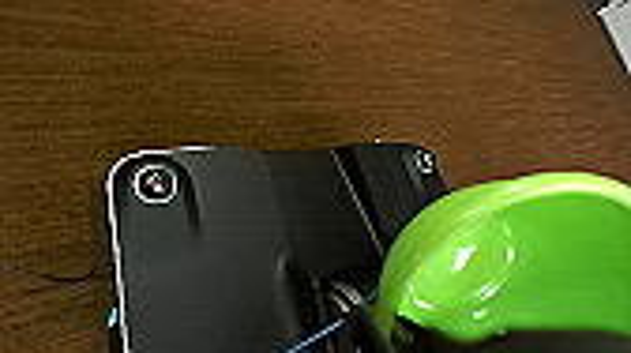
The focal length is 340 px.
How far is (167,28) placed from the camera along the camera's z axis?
2.824ft

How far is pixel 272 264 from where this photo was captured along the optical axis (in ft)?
1.576

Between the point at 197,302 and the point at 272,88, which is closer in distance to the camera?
the point at 197,302

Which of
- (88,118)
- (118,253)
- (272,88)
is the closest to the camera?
(118,253)

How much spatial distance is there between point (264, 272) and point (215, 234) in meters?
0.085

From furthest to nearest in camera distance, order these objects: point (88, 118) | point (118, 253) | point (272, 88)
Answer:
point (272, 88) > point (88, 118) > point (118, 253)

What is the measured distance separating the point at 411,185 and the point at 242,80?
0.467 m

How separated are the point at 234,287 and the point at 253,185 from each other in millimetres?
153

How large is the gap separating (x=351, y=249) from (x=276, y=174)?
190 millimetres

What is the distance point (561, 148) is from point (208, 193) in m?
1.287

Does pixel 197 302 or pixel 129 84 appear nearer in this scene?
pixel 197 302

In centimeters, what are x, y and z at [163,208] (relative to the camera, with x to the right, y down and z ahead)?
(-20.1, 4.2, 45.2)

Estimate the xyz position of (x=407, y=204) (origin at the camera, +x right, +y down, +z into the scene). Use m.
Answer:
(0.182, 0.055, 0.675)

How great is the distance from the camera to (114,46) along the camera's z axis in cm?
77.1

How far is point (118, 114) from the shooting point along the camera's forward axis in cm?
62.9

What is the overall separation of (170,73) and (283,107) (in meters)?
0.272

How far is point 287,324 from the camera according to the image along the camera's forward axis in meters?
0.453

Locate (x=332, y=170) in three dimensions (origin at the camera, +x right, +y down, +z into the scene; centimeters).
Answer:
(3.4, -1.2, 68.6)

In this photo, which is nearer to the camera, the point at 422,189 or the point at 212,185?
the point at 212,185

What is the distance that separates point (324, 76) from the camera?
2.881ft

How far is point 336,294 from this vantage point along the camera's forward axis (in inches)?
17.16

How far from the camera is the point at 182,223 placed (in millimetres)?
456

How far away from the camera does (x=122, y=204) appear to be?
0.432 metres
